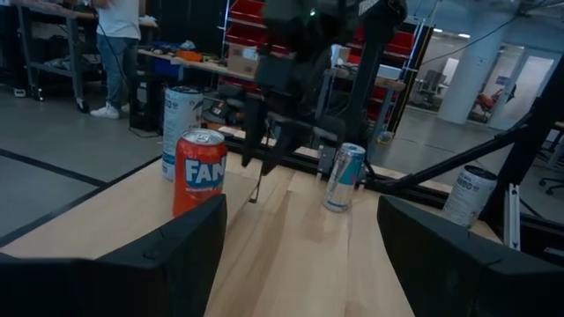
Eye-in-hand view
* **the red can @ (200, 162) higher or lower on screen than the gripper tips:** higher
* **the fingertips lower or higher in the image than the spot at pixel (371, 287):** higher
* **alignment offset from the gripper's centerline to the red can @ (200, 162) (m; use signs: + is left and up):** [0.115, -0.067]
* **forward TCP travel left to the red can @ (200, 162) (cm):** 23.6
